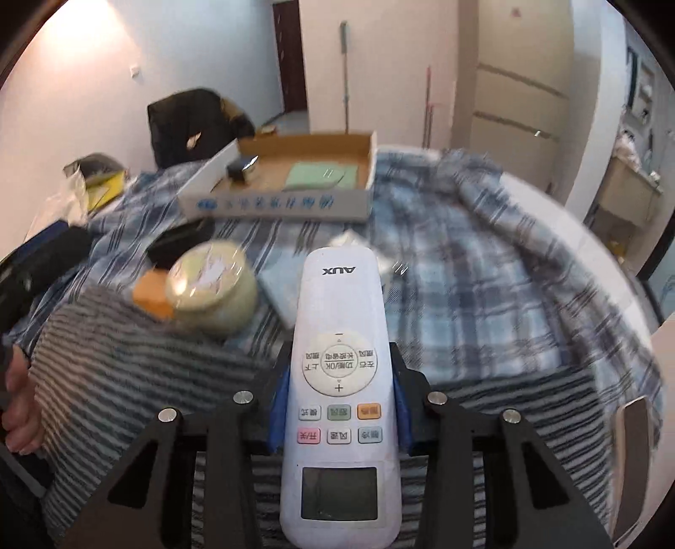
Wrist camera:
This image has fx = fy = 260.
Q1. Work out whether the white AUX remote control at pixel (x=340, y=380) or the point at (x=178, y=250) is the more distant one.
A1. point at (x=178, y=250)

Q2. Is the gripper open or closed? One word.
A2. Closed

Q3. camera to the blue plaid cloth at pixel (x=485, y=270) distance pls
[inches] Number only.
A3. 8.2

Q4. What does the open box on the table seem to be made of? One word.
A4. Cardboard

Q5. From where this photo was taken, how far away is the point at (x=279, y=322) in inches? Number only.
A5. 7.7

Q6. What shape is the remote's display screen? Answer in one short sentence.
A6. The display screen is rectangular.

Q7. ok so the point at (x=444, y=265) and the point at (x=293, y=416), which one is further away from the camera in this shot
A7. point at (x=444, y=265)

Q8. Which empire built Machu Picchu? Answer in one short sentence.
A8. The Inca Empire built Machu Picchu.

